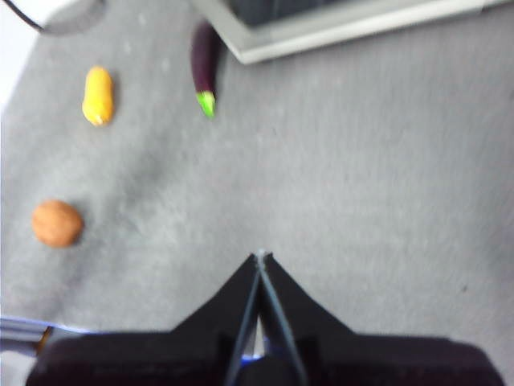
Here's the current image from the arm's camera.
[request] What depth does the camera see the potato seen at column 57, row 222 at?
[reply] Seen from the camera, the potato seen at column 57, row 222 lies at a depth of 51.5 cm.
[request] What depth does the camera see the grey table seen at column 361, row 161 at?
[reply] Seen from the camera, the grey table seen at column 361, row 161 lies at a depth of 38.1 cm.
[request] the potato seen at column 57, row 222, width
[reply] The breadth of the potato seen at column 57, row 222 is about 7.4 cm.
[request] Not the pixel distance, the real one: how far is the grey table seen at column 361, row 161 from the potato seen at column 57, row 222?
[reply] In the real scene, the grey table seen at column 361, row 161 and the potato seen at column 57, row 222 are separated by 42.4 cm, point to point.
